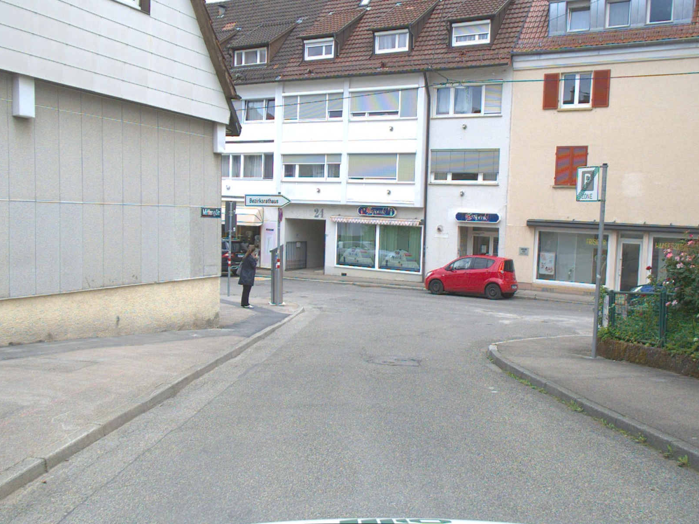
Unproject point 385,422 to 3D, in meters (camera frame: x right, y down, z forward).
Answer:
(0.35, 1.49, 6.92)

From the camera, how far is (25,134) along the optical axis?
9.57m

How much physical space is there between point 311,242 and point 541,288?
13640 mm

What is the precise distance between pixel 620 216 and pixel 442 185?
773cm

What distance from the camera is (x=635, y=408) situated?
7471 mm

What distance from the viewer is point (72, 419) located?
6.12 metres

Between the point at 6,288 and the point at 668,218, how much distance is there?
78.2 feet

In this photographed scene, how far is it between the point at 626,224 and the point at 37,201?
2304cm

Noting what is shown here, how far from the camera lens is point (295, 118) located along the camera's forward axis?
3517cm

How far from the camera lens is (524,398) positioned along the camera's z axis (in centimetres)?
850

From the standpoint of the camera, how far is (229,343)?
39.1 ft

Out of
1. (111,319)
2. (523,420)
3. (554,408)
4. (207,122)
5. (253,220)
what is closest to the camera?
(523,420)

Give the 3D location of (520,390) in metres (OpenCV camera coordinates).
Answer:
(2.21, 1.59, 9.11)

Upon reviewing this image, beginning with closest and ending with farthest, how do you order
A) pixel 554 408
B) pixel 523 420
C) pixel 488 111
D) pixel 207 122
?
pixel 523 420
pixel 554 408
pixel 207 122
pixel 488 111

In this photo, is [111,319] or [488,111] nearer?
[111,319]

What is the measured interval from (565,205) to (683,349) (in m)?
19.5

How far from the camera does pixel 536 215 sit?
29.1 meters

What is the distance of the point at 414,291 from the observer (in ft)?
96.8

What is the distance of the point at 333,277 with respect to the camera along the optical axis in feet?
114

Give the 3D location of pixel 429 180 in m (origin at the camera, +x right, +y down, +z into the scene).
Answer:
(3.60, -3.48, 31.73)

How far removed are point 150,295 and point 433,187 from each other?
2121cm

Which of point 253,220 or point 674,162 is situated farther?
point 253,220

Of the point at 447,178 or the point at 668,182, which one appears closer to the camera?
the point at 668,182
